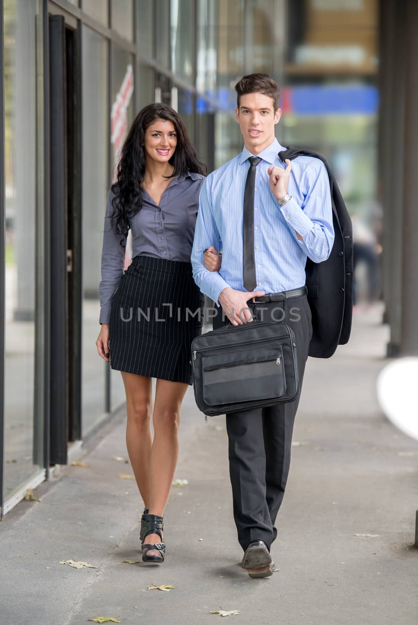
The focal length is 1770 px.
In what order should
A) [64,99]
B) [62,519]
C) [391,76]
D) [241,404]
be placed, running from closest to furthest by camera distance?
1. [241,404]
2. [62,519]
3. [64,99]
4. [391,76]

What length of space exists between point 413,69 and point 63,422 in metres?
6.26

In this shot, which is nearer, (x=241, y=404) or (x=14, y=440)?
(x=241, y=404)

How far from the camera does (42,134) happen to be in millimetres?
10180

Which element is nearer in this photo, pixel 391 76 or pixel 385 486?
pixel 385 486

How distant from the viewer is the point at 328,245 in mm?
7129

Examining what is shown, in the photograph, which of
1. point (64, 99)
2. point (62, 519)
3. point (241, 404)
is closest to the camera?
point (241, 404)

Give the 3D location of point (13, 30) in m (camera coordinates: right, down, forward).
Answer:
(-1.06, -1.54, 9.64)

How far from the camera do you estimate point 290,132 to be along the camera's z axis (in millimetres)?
71687

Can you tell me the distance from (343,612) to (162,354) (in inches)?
62.8

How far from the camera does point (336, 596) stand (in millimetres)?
7203

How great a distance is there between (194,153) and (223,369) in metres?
1.40

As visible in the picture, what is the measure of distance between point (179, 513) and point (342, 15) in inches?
2413

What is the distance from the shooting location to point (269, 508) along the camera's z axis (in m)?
7.76

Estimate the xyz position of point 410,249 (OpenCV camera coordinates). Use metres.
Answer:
(1.90, -0.60, 16.70)

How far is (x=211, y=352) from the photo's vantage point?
7.25 m

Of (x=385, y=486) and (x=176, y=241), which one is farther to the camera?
(x=385, y=486)

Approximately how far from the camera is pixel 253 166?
7.39 meters

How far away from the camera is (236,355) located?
7219 mm

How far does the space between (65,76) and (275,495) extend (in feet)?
13.8

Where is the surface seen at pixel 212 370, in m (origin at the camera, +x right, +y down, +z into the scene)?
(0.02, 0.24, 7.24)

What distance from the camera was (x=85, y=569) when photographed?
25.6 ft

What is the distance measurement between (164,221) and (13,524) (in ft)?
6.42
